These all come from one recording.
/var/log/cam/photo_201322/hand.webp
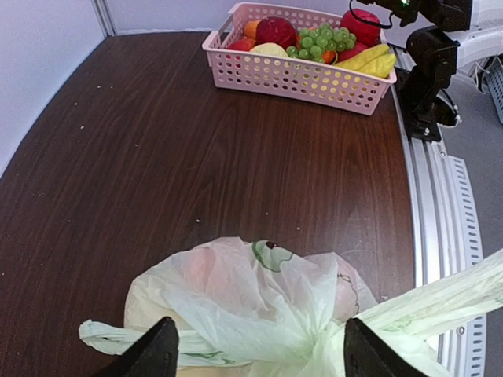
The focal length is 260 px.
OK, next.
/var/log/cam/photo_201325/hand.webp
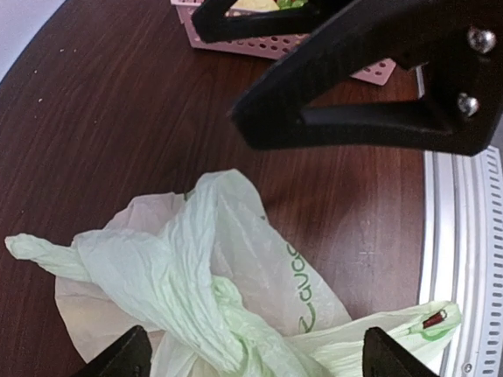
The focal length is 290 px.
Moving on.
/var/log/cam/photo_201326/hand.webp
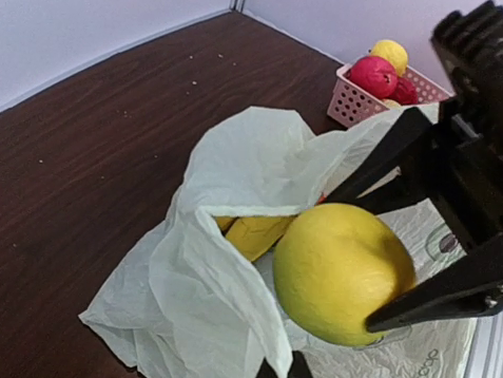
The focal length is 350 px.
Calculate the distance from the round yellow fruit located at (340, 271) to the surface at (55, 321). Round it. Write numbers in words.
twenty-eight centimetres
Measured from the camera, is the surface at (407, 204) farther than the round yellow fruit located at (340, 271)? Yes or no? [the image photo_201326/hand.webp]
yes
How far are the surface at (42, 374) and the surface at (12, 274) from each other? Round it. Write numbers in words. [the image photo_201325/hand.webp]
twelve centimetres
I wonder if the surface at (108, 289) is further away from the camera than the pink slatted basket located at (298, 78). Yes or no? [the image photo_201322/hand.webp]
no
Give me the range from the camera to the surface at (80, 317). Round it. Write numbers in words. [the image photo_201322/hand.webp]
twenty-five centimetres
